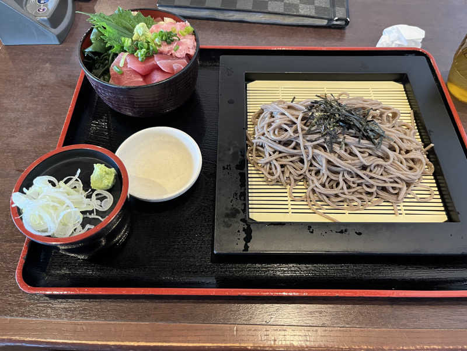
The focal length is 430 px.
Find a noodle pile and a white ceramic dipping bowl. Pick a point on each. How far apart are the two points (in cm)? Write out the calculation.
Noodle pile: at (340, 163), depth ≈ 39.9 cm
White ceramic dipping bowl: at (160, 163), depth ≈ 41.8 cm
Difference in the image plane ≈ 17.0 cm
Depth difference = 41.8 - 39.9 = 1.9 cm
Total distance = √(difference in the image plane² + depth difference²) = √(17.0² + 1.9²) = 17.1 cm
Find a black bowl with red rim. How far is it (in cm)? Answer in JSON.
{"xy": [69, 167], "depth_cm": 37.6}
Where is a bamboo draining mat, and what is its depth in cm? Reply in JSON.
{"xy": [299, 210], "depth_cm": 39.3}
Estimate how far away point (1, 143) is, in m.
0.457
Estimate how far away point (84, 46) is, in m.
0.438
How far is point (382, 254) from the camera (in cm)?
36.2
